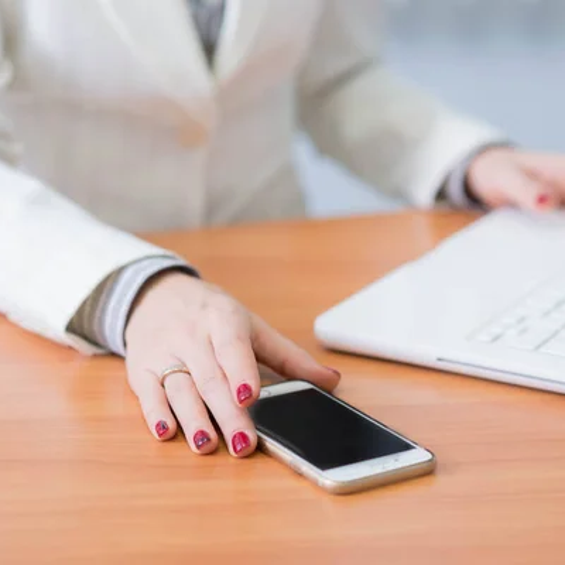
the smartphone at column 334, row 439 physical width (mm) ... 54
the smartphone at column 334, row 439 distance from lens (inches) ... 49
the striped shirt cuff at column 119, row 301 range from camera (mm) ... 1395
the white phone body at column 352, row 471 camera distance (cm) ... 120
